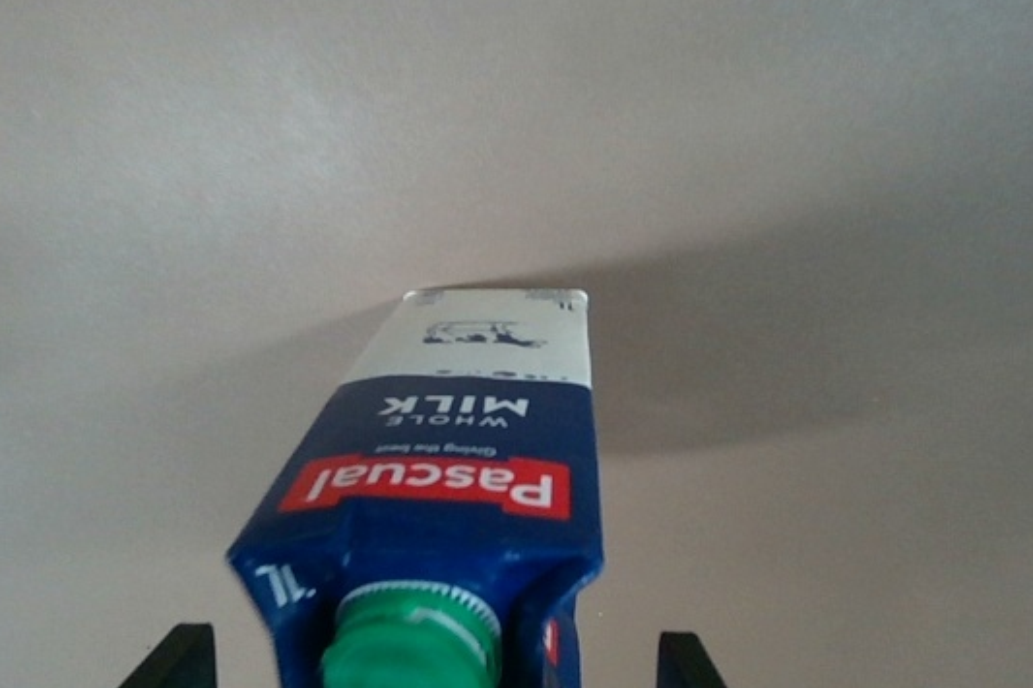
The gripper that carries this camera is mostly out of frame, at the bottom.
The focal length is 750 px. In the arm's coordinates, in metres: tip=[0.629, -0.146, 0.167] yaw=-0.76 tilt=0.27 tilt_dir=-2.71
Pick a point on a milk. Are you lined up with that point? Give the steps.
Milk: pixel (440, 553)
Where the gripper would land: (437, 672)
Gap right in the picture ≈ 0.006 m
Gap up in the picture ≈ 0.043 m
Picture right, in the arm's axes = (cos(yaw), sin(yaw)) = (cos(-0.76), sin(-0.76)) = (0.725, -0.689)
Picture up, in the arm's axes = (-sin(yaw), cos(yaw)) = (0.689, 0.725)
Move = gap right · picture right + gap up · picture up = 0.006 · (0.725, -0.689) + 0.043 · (0.689, 0.725) = (0.034, 0.027) m
New position = tip + move = (0.629, -0.146) + (0.034, 0.027) = (0.663, -0.119) m
Length of the move = √(0.034² + 0.027²) = 0.043 m
Lined up (within 0.02 m)? 0.043 ≥ 0.02, so no
